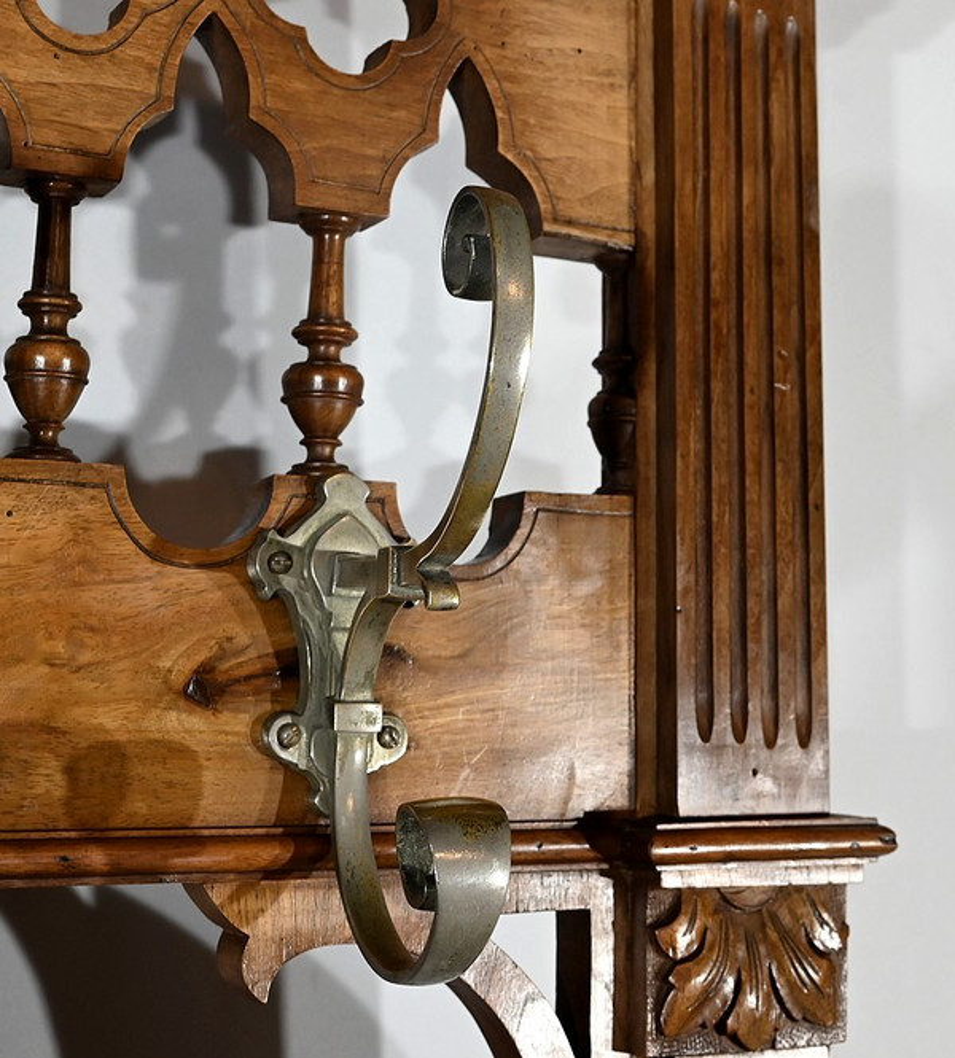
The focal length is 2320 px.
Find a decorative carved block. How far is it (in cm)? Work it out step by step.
Location: (753, 968)
Opposite edges: (666, 984), (844, 952)
Size in the image = sqrt((844 - 666)^2 + (984 - 952)^2) = 181 px
True size: about 6.1 cm
Depth = focal length * true size / size in the image = 2320 * 6.1 / 181 = 78.2 cm
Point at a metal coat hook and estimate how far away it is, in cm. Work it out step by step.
Location: (363, 608)
Opposite edges: (376, 971), (465, 188)
Size in the image = sqrt((465 - 376)^2 + (971 - 188)^2) = 788 px
True size: about 24.1 cm
Depth = focal length * true size / size in the image = 2320 * 24.1 / 788 = 71.0 cm
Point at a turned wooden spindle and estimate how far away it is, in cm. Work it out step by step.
Location: (323, 341)
Opposite edges: (320, 474), (330, 213)
Size in the image = sqrt((330 - 320)^2 + (474 - 213)^2) = 261 px
True size: about 8.6 cm
Depth = focal length * true size / size in the image = 2320 * 8.6 / 261 = 76.4 cm
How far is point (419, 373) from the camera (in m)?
0.981
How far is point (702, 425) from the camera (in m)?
0.798
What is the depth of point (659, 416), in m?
0.803
